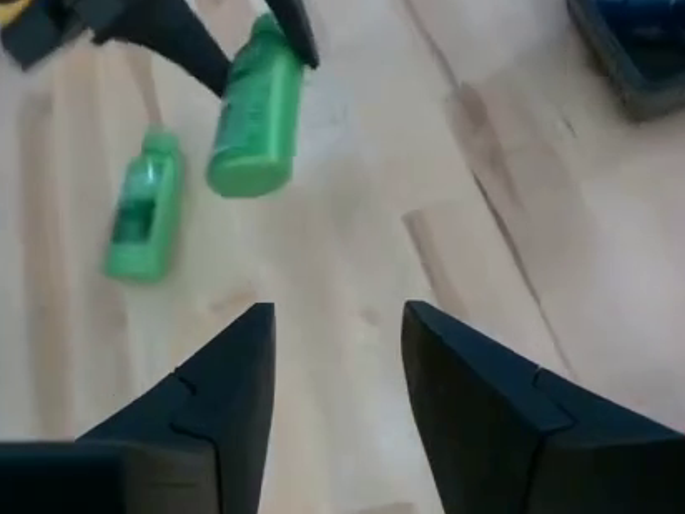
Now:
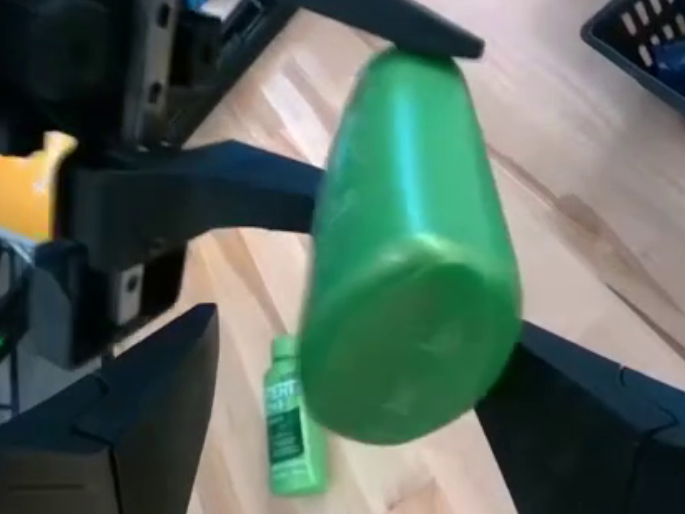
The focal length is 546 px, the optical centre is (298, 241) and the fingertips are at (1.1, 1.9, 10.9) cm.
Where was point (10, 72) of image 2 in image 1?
out of view
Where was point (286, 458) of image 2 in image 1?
[129, 240]
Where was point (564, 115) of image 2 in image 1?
[493, 11]
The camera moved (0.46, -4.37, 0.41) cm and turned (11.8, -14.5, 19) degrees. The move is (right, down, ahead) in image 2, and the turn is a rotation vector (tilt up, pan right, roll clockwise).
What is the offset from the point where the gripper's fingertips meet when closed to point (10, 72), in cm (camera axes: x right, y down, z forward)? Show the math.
Match in image 1: out of view, so can't triangulate
Depth by eye ≈ 12.4 cm
Right of the camera = (x - centre x) · depth / focal length = (10 - 298) · 12.4 / 546 = -6.5 cm
Down from the camera = (y - centre y) · depth / focal length = (72 - 241) · 12.4 / 546 = -3.8 cm
Offset = (right, down, depth) - fingertips = (-6.5, -3.8, 12.4) - (1.1, 1.9, 10.9) = (-7.6, -5.7, 1.5) cm
Is that point where the fingertips would close? no
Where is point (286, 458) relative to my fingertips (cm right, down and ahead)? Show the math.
Match in image 1: (129, 240)
Lens distortion: small
Corrected for the turn = (129, 240) rotated by (-11.8, 14.5, -19) degrees = (295, 382)
Disparity in y = 382 - 458 = -76 px
Pixels from centre = 382 - 241 = 141 px
Depth = (focal length · move down - pixels from centre · move ahead) / disparity = (546 · (-4.37) - 141 · 0.41) / (-76) = (-2386.02 - 57.81) / (-76) = -2443.83 / (-76) = 32.2 cm
Right of the camera = (x - centre x) · depth / focal length = (286 - 298) · 32.2 / 546 = -0.7 cm
Down from the camera = (y - centre y) · depth / focal length = (458 - 241) · 32.2 / 546 = 12.8 cm
Offset = (right, down, depth) - fingertips = (-0.7, 12.8, 32.2) - (1.1, 1.9, 10.9) = (-1.8, 10.9, 21.3) cm
Is that point where the fingertips would close? no
